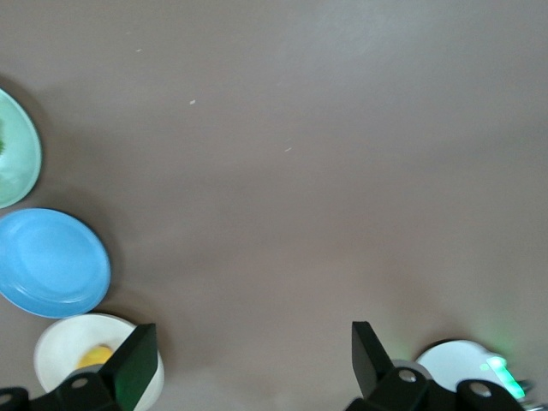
Q: Give the depth of the blue plate seen at 51,262 relative to the camera. I need it in inches. Round it. Leave out the unit.
A: 22
Q: Less than 40 inches between the lens and the lemon seen at 96,355? Reply YES or NO.
A: YES
Q: For the surface at 205,71 and the beige-pink plate seen at 63,343, which is farther from the camera?
A: beige-pink plate seen at 63,343
Q: Is the camera more than 40 inches away from the surface at 280,24? Reply YES or NO.
A: NO
